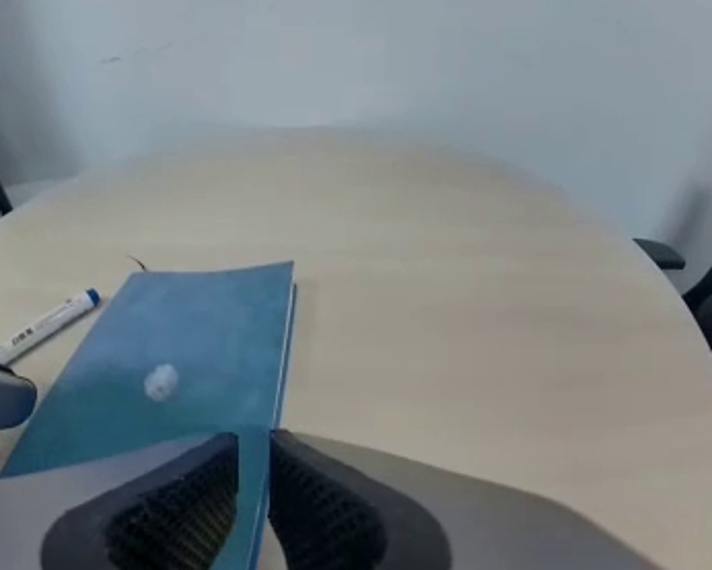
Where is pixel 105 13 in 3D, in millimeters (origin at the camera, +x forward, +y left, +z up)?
(456, 568, 719)

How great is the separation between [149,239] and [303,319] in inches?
8.21

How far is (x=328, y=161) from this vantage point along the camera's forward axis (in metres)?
0.494

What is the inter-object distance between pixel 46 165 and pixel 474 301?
1299mm

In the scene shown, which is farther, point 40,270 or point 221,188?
point 221,188

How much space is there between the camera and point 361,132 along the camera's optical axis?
66.8 cm

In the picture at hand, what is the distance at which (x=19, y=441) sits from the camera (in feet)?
0.328

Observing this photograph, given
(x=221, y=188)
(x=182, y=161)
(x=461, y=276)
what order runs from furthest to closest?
(x=182, y=161) > (x=221, y=188) > (x=461, y=276)

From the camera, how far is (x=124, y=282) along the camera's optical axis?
22.3 cm

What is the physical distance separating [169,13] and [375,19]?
1.588ft

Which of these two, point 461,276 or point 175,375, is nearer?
point 175,375

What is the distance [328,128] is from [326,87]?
98 millimetres

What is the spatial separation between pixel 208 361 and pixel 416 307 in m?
0.150

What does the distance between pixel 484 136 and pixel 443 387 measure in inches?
29.11

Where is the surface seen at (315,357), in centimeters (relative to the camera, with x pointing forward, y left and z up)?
(19.2, 2.4, -4.5)

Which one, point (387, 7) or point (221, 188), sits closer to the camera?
point (221, 188)

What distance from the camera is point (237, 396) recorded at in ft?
0.487

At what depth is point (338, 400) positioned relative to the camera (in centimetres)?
17.1

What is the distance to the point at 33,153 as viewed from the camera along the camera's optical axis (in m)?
0.647

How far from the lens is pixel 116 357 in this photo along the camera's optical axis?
0.159 meters

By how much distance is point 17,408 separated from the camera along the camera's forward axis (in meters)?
0.088

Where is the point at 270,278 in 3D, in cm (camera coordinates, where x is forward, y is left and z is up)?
(22.0, 6.1, 0.4)

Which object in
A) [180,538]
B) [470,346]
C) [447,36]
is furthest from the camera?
[447,36]
